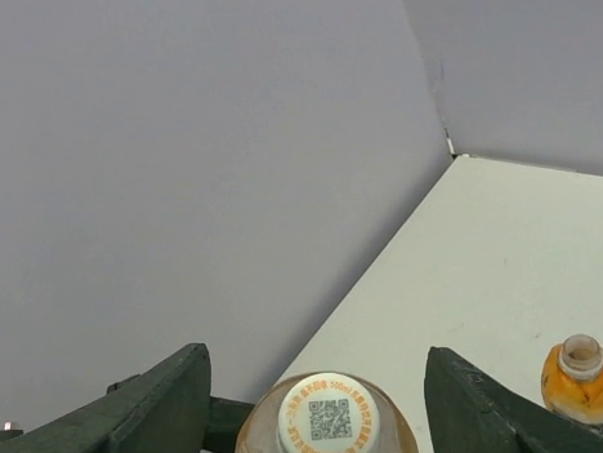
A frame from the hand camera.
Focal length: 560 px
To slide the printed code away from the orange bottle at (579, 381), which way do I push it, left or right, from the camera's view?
left

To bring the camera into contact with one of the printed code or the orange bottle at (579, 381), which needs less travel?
the printed code

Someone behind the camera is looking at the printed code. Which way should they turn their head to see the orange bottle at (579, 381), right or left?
right

